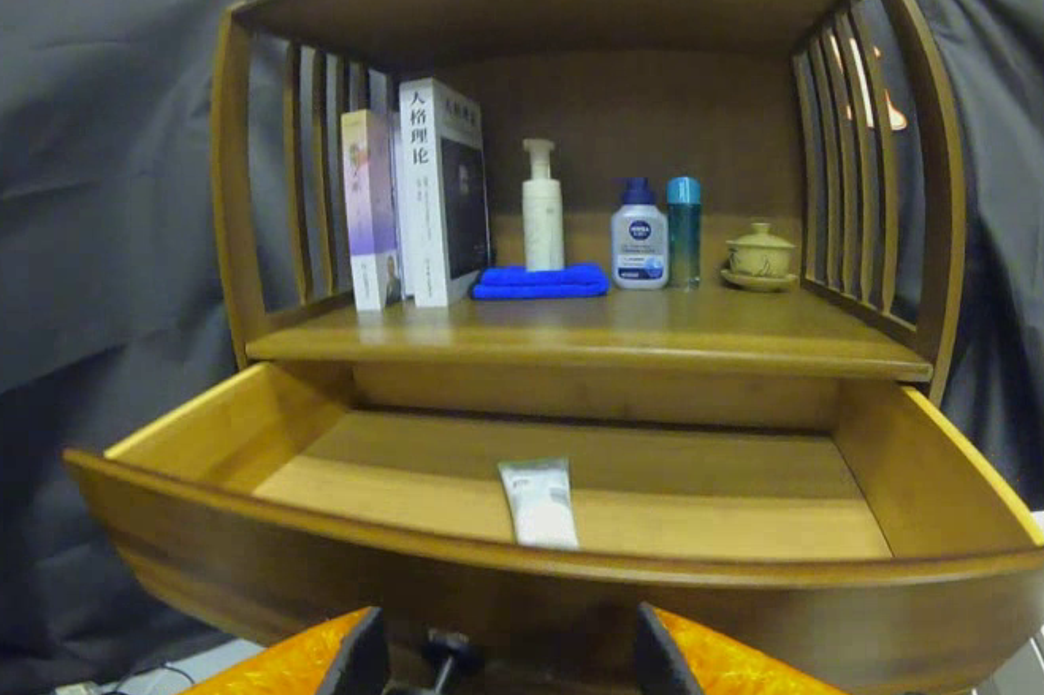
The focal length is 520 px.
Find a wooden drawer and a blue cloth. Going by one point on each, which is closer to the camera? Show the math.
Wooden drawer: at (796, 513), depth ≈ 31.8 cm
Blue cloth: at (506, 284), depth ≈ 50.2 cm
Comparison: 31.8 < 50.2
Closer to the camera: wooden drawer
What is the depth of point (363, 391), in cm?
53.1
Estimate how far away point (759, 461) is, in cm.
38.4
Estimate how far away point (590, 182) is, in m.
0.58
